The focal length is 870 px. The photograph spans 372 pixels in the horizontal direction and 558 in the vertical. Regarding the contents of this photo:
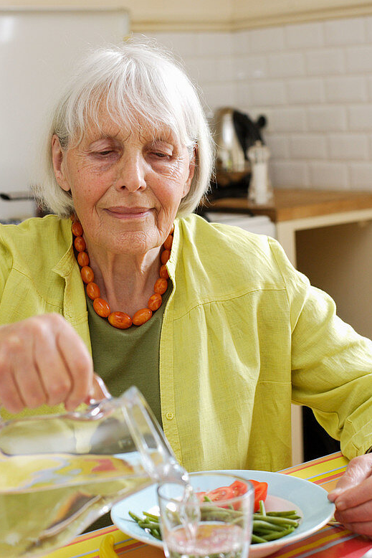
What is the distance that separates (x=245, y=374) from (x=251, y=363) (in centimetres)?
2

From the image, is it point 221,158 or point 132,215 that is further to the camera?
point 221,158

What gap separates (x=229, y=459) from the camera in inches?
53.5

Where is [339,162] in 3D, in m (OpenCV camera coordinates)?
(0.55, -0.42, 3.15)

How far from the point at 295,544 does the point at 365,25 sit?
2.38 m

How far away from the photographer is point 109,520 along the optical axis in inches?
48.3

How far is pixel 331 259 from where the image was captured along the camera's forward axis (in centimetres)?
317

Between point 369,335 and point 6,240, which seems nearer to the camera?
point 6,240

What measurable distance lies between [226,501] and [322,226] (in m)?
2.38

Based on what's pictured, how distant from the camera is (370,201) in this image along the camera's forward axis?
2938mm

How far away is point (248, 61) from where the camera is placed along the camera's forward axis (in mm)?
3479

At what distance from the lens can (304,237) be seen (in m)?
3.30

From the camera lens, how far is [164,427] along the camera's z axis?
1.32 metres

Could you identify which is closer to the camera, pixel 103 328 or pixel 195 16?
pixel 103 328

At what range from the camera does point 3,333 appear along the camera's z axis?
826mm

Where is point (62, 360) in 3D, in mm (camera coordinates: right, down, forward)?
(-110, 72, 768)

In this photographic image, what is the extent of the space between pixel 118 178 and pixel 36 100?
5.89 ft

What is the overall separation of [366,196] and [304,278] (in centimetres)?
157

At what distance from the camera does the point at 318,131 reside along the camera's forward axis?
126 inches

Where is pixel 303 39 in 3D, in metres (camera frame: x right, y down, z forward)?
(0.43, -0.87, 3.20)

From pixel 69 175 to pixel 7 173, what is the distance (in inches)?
64.4
